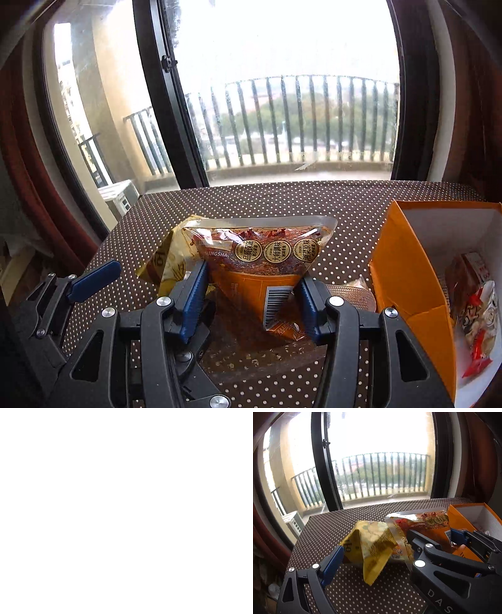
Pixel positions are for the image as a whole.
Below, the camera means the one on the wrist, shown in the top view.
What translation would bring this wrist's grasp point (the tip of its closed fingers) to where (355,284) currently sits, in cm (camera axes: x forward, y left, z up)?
(8.7, -13.6, -5.3)

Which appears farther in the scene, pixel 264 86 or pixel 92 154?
pixel 92 154

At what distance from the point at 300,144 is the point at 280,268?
21.81 inches

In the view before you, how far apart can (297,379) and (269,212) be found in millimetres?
276

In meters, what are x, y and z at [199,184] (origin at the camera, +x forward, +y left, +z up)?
(0.640, 0.170, 0.108)

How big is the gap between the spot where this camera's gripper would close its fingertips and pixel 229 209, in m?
0.265

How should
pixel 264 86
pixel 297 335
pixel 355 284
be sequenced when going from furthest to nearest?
pixel 264 86 → pixel 355 284 → pixel 297 335

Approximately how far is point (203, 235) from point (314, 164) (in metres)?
0.585

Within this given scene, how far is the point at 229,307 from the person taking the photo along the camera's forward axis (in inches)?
4.14

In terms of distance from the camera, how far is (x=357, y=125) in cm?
48.5

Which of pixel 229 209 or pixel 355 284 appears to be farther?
pixel 229 209

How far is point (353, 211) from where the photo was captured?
0.320m

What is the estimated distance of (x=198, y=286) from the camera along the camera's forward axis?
88mm

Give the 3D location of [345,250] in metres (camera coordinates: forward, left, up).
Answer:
(0.262, -0.142, -0.051)

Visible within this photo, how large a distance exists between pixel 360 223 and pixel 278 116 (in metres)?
0.394

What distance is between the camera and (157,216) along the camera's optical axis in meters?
0.414

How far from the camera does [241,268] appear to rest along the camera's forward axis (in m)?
0.098

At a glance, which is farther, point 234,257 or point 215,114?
point 215,114

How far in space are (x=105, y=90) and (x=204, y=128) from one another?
1.902 meters

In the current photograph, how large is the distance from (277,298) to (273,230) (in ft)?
0.119

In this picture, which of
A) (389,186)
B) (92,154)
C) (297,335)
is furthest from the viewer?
(92,154)

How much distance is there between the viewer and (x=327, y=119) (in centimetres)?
49.5

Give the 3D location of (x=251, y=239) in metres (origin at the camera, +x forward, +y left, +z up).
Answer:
(0.100, -0.001, -0.012)

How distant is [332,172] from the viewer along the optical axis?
61.4cm

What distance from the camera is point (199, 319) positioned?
0.082 meters

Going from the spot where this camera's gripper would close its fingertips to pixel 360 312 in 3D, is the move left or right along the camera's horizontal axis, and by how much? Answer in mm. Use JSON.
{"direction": "right", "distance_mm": 49}

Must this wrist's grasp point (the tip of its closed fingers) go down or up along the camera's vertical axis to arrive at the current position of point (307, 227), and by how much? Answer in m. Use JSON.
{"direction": "up", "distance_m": 0.031}
